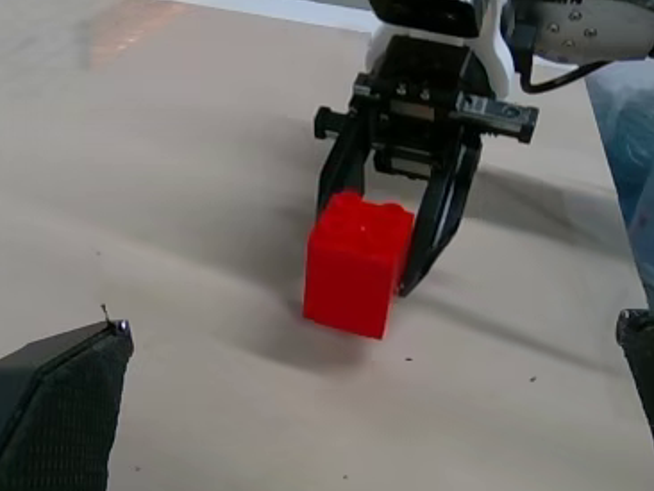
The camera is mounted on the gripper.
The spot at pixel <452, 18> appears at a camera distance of 10 inches.
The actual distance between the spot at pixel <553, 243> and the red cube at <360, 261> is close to 6 inches.
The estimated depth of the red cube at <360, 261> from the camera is 10 inches.
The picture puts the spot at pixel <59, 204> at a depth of 13 inches.
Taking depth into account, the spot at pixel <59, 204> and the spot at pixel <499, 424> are 9 inches apart.
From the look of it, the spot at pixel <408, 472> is 9 inches from the camera.
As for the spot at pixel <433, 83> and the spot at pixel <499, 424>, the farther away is the spot at pixel <433, 83>.
